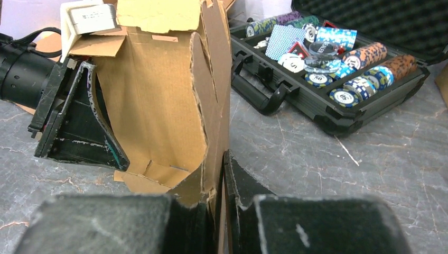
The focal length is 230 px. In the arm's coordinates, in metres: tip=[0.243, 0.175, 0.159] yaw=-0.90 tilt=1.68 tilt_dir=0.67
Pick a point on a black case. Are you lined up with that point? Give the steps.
Black case: at (405, 24)
Spot straight below the gripper: (220, 153)
Gap right in the picture ~ 0.308 m
Gap up in the picture ~ 0.302 m
Picture right, in the arm's axes = (cos(yaw), sin(yaw)) = (cos(-0.90), sin(-0.90)) = (0.622, -0.783)
Picture up, in the arm's axes = (-sin(yaw), cos(yaw)) = (0.783, 0.622)
Move = gap right * picture right + gap up * picture up = 0.308 * (0.622, -0.783) + 0.302 * (0.783, 0.622) = (0.428, -0.053) m
New position = tip + move = (0.243, 0.175) + (0.428, -0.053) = (0.671, 0.122) m
Length of the move = sqrt(0.428**2 + (-0.053)**2) = 0.431 m
Lined up (within 0.02 m)? 0.431 >= 0.02, so no
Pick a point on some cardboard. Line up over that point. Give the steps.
Cardboard: at (164, 63)
Spot straight below the gripper: (220, 153)
Gap right in the picture ~ -0.058 m
Gap up in the picture ~ 0.116 m
Picture right, in the arm's axes = (cos(yaw), sin(yaw)) = (cos(-0.90), sin(-0.90)) = (0.622, -0.783)
Picture up, in the arm's axes = (-sin(yaw), cos(yaw)) = (0.783, 0.622)
Move = gap right * picture right + gap up * picture up = -0.058 * (0.622, -0.783) + 0.116 * (0.783, 0.622) = (0.055, 0.118) m
New position = tip + move = (0.243, 0.175) + (0.055, 0.118) = (0.298, 0.293) m
Length of the move = sqrt(0.055**2 + 0.118**2) = 0.130 m
Already lined up (within 0.02 m)? 0.130 >= 0.02, so no
